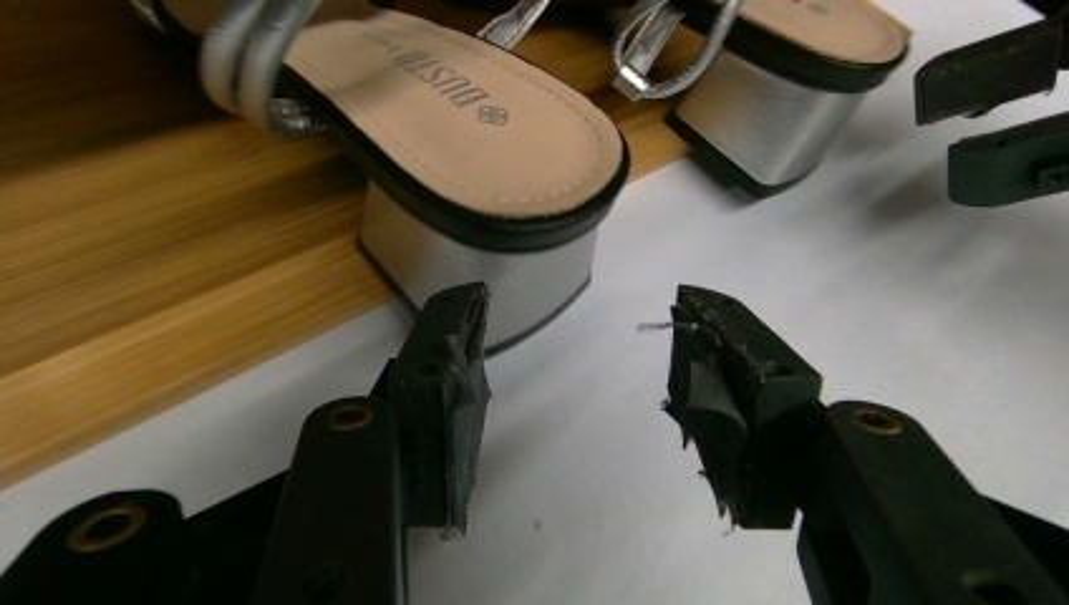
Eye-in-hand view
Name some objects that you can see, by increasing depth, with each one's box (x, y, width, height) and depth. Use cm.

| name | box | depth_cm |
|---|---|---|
| silver heeled sandal | [131, 0, 497, 350] | 10.1 |
| silver heeled sandal | [613, 0, 297, 197] | 17.2 |

